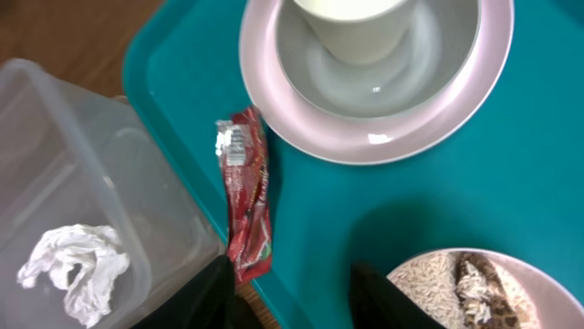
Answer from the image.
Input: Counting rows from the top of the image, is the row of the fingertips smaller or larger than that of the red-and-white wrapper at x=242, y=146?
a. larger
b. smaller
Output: a
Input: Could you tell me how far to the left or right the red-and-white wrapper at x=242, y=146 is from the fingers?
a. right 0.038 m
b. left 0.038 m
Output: b
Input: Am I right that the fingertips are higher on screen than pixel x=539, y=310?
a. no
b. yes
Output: b
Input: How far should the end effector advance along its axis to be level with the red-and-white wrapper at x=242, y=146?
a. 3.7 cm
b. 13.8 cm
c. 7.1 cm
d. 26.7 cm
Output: b
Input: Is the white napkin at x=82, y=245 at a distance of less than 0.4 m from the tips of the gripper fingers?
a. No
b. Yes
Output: b
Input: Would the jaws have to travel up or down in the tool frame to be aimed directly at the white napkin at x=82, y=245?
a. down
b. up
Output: a
